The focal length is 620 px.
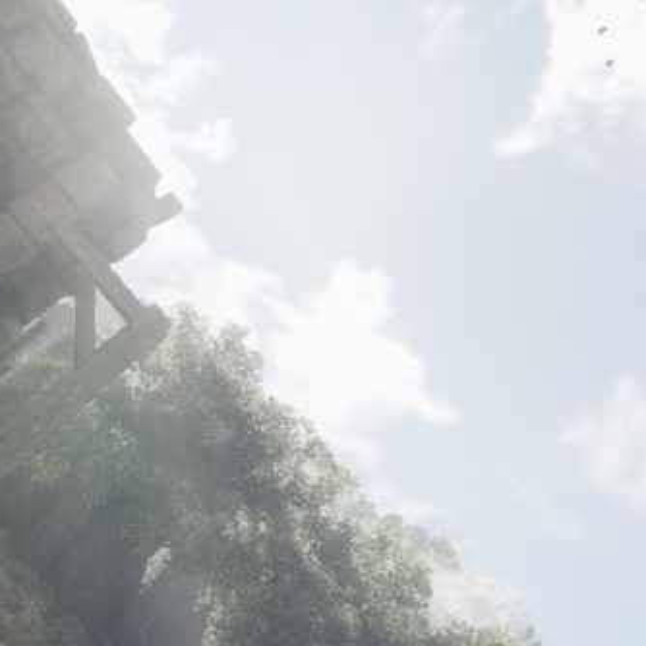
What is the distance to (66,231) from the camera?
567 centimetres

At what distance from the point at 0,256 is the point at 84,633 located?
18958 millimetres

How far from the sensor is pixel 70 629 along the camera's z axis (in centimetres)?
1985

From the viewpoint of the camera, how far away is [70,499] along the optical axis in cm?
2367

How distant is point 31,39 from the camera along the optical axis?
23.4 feet

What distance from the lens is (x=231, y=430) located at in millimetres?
14882

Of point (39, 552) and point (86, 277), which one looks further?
point (39, 552)

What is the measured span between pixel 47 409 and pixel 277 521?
14.0 m

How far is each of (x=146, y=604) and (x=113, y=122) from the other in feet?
76.4

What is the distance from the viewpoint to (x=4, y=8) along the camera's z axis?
274 inches

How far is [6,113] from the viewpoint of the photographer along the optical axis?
7024mm

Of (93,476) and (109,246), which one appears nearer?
(109,246)

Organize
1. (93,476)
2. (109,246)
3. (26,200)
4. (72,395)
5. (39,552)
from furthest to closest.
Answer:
(39,552) > (93,476) > (109,246) > (26,200) > (72,395)

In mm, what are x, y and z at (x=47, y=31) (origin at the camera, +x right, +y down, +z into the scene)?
(-3478, -3664, 7222)

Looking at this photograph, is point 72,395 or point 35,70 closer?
point 72,395

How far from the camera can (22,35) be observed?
7074 mm

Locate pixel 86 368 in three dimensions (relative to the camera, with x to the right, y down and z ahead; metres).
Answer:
(-2.20, 0.37, 5.70)

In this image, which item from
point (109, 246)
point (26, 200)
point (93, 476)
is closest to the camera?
point (26, 200)

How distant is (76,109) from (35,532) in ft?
65.5

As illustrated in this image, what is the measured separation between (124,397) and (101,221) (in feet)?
37.2

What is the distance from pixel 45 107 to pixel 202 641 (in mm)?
27250

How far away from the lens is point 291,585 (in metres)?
16.9

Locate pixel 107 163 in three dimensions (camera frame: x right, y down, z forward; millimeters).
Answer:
(-2808, -2092, 7667)
